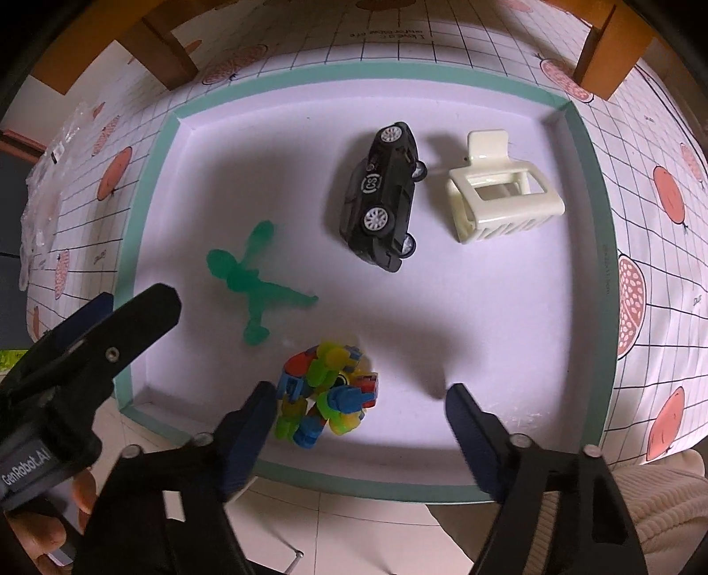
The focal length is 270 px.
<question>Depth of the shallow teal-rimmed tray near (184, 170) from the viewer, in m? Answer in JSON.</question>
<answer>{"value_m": 0.163}</answer>
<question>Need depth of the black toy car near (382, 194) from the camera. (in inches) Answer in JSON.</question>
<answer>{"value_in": 4.3}</answer>
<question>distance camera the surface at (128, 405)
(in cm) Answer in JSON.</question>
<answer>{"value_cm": 14.5}</answer>
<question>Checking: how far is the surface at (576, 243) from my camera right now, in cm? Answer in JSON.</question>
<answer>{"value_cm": 11.7}</answer>
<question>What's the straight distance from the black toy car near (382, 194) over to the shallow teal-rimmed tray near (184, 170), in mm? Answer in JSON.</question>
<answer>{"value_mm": 165}</answer>
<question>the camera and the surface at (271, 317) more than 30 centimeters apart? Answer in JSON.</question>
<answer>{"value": false}</answer>
